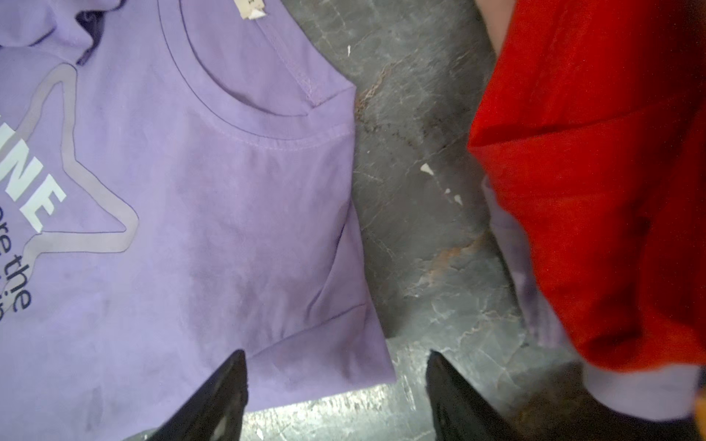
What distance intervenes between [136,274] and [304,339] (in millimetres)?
117

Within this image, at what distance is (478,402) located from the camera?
6.6 cm

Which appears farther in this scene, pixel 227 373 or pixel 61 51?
pixel 61 51

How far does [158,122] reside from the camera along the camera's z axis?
0.17 meters

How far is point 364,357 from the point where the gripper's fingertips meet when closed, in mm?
47

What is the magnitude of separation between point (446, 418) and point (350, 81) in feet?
0.53

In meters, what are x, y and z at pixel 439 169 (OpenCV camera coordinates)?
(0.060, -0.028, 0.146)

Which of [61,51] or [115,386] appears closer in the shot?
[115,386]

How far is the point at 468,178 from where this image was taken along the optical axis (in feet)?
0.47

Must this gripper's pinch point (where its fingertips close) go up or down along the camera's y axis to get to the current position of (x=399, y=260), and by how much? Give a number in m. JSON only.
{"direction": "up", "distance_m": 0.029}

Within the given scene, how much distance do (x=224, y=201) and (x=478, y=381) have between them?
0.18 meters

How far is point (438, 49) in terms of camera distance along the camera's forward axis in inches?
5.91

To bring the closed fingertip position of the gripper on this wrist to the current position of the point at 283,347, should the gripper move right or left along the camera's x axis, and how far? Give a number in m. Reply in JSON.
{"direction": "left", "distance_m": 0.030}

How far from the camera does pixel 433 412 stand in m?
0.09

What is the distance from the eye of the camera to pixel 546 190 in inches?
3.43

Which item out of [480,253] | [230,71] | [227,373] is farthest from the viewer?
[230,71]

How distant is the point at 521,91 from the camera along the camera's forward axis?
0.310 feet

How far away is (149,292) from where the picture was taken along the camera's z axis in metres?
0.16

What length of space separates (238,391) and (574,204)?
0.13m

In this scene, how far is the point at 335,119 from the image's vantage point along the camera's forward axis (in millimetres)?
154

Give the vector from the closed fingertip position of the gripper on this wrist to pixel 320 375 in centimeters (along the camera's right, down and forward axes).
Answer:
(-0.9, 2.8, 4.0)

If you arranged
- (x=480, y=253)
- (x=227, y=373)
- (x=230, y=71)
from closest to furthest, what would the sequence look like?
(x=227, y=373) → (x=480, y=253) → (x=230, y=71)

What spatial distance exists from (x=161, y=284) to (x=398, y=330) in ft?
0.49

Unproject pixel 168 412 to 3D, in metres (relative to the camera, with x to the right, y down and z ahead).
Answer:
(-0.103, 0.110, 0.151)

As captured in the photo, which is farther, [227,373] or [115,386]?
[115,386]

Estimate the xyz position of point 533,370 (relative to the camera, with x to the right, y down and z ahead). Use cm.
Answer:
(10.7, 7.6, 13.4)

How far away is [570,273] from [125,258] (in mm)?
236
